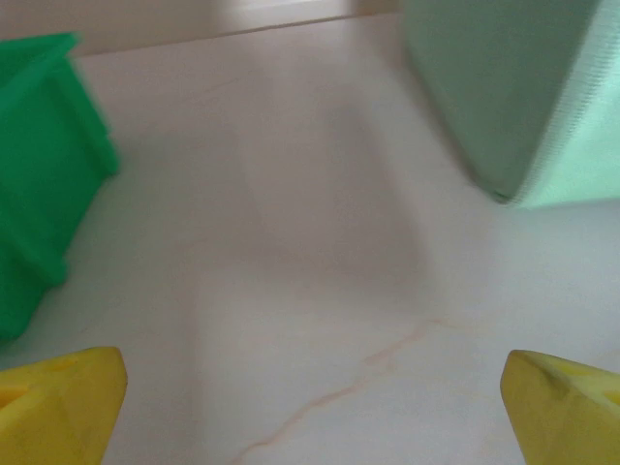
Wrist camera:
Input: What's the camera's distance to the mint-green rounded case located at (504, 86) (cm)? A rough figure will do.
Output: Roughly 17 centimetres from the viewpoint.
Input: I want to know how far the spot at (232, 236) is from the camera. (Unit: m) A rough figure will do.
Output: The depth is 0.20 metres.
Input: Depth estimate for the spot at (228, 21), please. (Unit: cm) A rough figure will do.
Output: The depth is 44 centimetres.
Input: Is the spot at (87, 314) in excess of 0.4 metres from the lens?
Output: no
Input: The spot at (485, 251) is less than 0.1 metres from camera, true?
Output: no
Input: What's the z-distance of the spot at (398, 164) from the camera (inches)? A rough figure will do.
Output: The spot at (398, 164) sits about 9 inches away.
